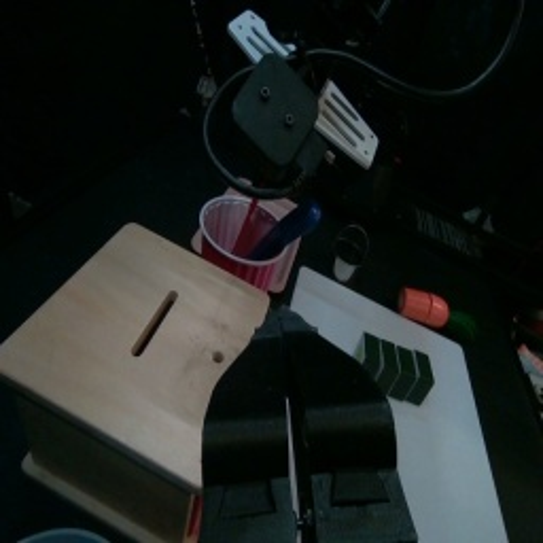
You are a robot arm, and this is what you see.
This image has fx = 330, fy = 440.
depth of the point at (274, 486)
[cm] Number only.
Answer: 7.0
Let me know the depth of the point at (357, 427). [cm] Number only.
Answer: 7.3
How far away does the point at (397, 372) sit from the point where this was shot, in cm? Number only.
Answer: 38.0
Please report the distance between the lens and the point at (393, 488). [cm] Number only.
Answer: 7.0
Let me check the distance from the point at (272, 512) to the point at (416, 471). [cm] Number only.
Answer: 3.3
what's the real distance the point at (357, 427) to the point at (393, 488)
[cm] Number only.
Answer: 1.2
